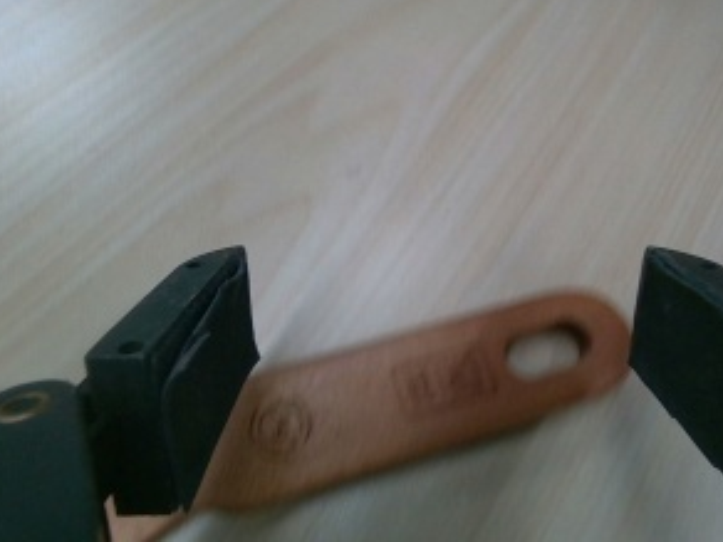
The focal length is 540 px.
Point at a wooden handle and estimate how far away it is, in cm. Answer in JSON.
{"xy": [342, 414], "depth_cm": 11.2}
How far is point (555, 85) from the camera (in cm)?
16.5
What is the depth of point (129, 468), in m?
0.065
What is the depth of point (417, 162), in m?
0.147
